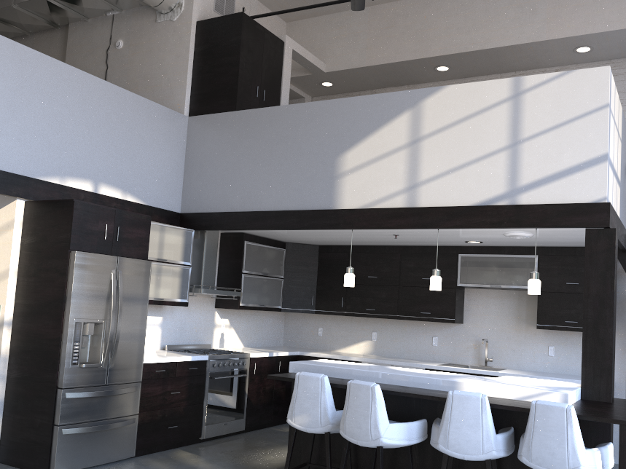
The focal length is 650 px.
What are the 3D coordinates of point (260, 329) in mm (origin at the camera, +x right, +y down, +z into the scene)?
(-698, 1266, 8567)

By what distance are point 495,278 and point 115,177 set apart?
4.27m

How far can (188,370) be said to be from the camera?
6.33 m

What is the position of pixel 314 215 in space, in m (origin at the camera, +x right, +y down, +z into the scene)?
(0.01, -0.18, 6.30)

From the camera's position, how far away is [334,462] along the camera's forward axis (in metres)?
5.25

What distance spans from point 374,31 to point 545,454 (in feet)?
19.9

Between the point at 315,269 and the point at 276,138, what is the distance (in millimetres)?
2375

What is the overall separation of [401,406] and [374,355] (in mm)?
3205

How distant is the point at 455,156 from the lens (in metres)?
5.69

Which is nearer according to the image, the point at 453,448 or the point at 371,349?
the point at 453,448

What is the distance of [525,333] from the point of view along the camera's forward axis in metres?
7.42

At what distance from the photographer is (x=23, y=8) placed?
8178mm

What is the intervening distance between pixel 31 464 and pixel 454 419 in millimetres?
3331

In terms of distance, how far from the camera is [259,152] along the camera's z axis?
6771 mm

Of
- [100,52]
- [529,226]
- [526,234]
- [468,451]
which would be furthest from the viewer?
[100,52]

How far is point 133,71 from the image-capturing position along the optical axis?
25.7 feet

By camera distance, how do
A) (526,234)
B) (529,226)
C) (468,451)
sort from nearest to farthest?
(468,451), (529,226), (526,234)

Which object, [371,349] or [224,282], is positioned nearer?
[224,282]

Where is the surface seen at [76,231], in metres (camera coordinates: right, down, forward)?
(-1.91, -0.02, 5.24)

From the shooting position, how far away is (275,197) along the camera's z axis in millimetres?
6595

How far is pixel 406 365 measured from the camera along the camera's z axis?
290 inches

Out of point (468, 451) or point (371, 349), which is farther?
point (371, 349)

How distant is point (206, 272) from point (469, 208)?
3059 millimetres
